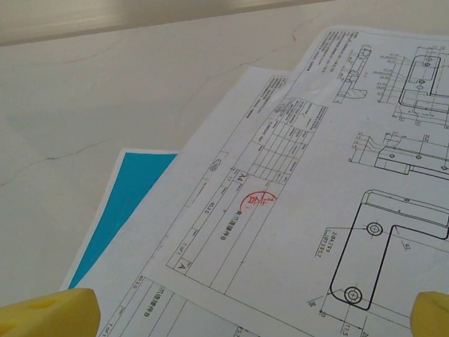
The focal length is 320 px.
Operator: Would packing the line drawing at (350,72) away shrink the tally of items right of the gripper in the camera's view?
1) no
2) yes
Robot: 2
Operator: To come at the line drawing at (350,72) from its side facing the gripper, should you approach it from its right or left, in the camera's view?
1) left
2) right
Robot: 1
